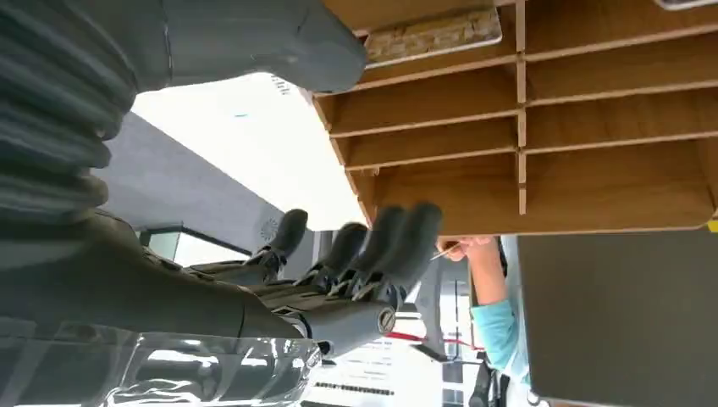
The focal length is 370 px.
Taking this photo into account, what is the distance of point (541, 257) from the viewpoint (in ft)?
1.023

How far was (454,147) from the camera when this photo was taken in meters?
0.206

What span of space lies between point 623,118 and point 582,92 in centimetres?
3.5

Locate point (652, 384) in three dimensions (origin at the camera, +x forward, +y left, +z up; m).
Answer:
(0.237, -0.191, -0.116)

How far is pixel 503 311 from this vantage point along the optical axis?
0.843 meters

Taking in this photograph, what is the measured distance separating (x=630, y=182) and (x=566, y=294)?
11.0cm

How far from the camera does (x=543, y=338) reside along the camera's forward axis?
0.273m

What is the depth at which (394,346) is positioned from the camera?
7.682 m

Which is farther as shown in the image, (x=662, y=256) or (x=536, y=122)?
(x=662, y=256)

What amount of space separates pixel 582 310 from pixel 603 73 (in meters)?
0.186

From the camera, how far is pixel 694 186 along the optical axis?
8.00 inches

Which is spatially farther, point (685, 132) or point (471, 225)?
point (471, 225)

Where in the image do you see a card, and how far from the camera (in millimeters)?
(432, 36), 142 millimeters

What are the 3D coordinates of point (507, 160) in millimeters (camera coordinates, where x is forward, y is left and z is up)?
(249, -101, 31)

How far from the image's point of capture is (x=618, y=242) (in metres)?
0.302

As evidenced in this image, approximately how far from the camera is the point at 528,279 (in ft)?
0.995

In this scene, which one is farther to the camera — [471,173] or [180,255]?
[180,255]

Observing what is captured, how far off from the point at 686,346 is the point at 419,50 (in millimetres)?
273
